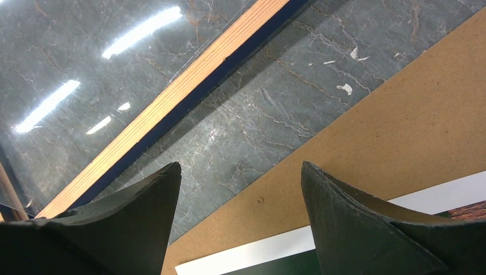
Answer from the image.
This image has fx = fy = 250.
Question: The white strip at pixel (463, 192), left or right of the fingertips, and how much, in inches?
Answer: right: 5.3 in

